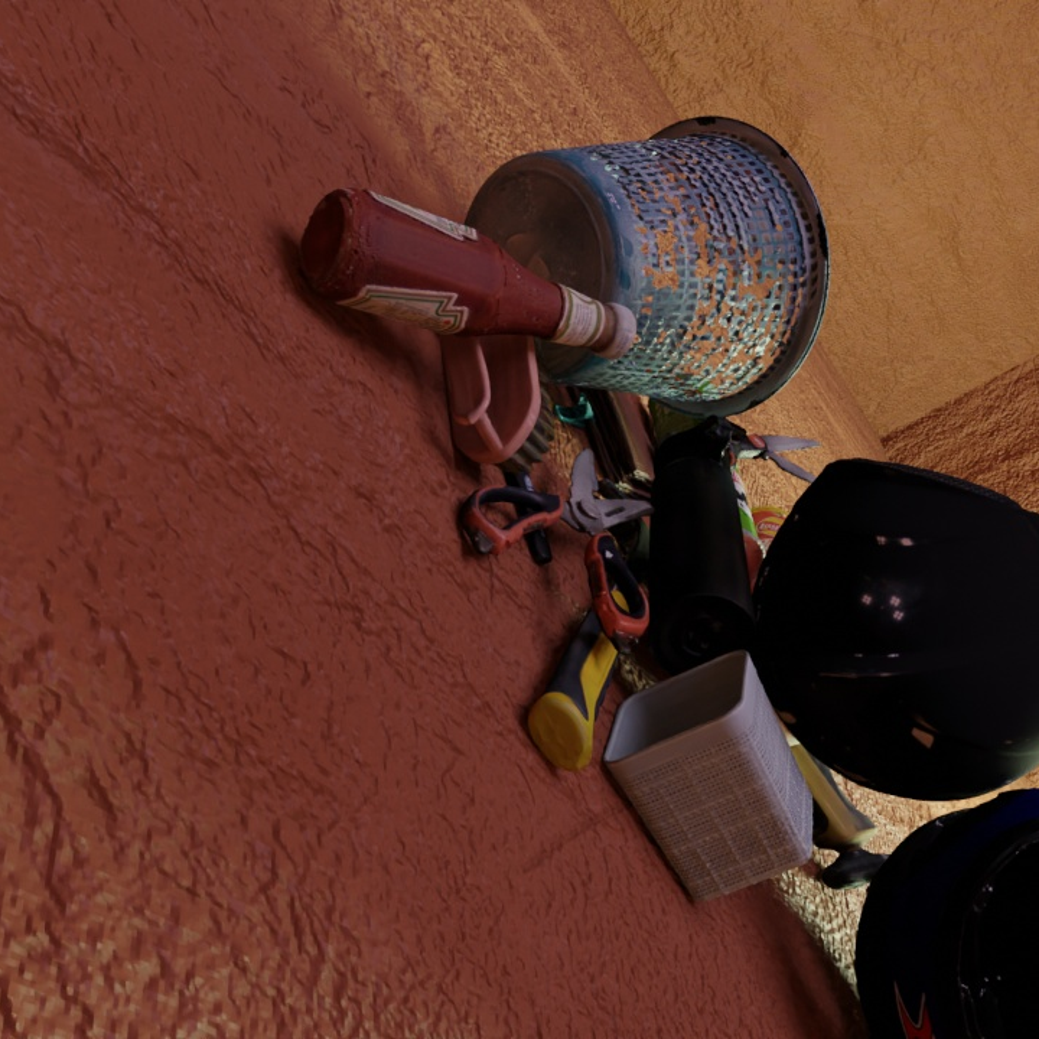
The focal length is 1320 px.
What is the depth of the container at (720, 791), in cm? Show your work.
Opposite edges: (661, 680), (757, 884)
True span across the view ≈ 13.4 cm
Span in the image = sqrt((757 - 661)^2 + (884 - 680)^2) = 225 px
Depth = focal length * true span / span in the image = 1320 * 13.4 / 225 = 78.6 cm
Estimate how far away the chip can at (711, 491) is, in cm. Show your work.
Opposite edges: (714, 402), (712, 607)
True span across the view ≈ 18.4 cm
Span in the image = sqrt((714 - 712)^2 + (607 - 402)^2) = 205 px
Depth = focal length * true span / span in the image = 1320 * 18.4 / 205 = 118.5 cm
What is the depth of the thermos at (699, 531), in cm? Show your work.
Opposite edges: (696, 425), (701, 664)
True span across the view ≈ 16.6 cm
Span in the image = sqrt((701 - 696)^2 + (664 - 425)^2) = 239 px
Depth = focal length * true span / span in the image = 1320 * 16.6 / 239 = 91.7 cm
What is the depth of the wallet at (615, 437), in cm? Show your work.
Opposite edges: (610, 391), (630, 494)
True span across the view ≈ 8.7 cm
Span in the image = sqrt((630 - 610)^2 + (494 - 391)^2) = 105 px
Depth = focal length * true span / span in the image = 1320 * 8.7 / 105 = 109.4 cm
